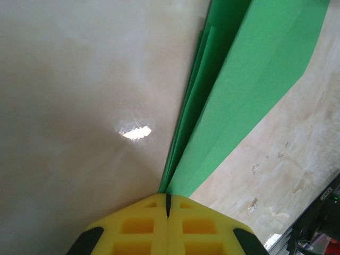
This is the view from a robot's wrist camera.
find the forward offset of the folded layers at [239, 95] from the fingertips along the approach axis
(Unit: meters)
About 0.029 m.
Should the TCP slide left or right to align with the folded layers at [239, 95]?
Right.
